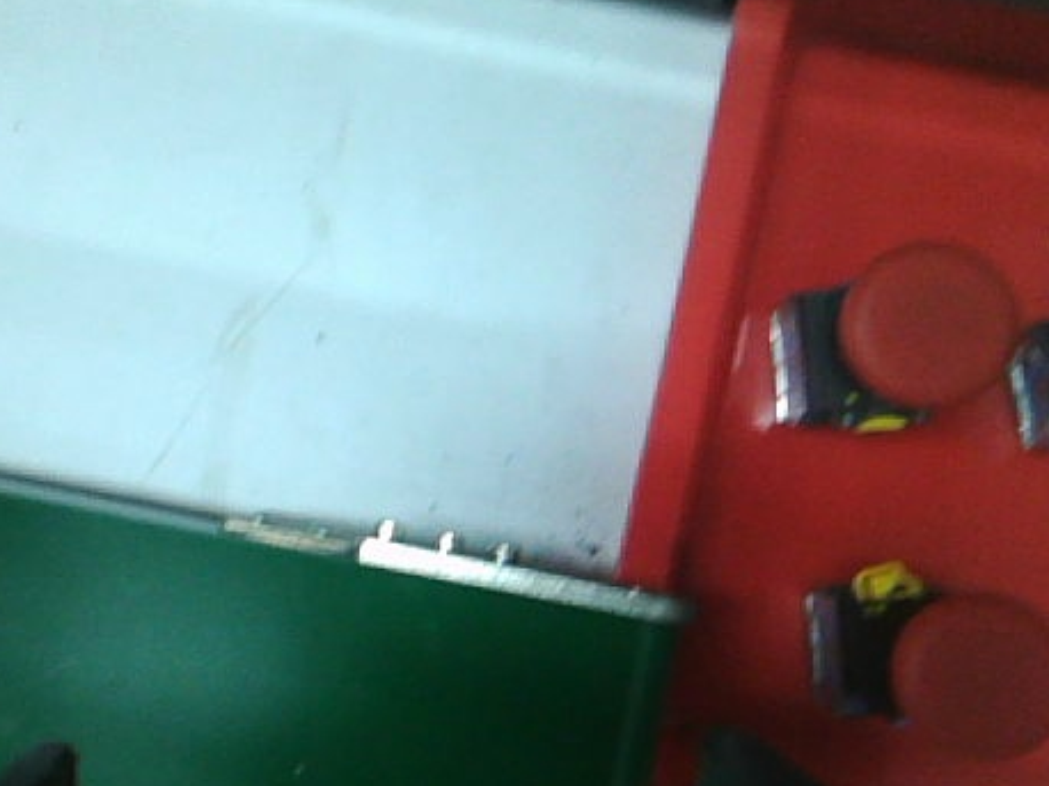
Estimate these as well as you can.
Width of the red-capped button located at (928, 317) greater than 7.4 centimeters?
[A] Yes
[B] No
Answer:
B
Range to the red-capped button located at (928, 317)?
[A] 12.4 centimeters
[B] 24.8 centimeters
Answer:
B
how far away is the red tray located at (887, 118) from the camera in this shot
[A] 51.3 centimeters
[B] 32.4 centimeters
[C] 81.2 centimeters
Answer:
B
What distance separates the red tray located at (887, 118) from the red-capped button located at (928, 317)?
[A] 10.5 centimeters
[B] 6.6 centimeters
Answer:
A
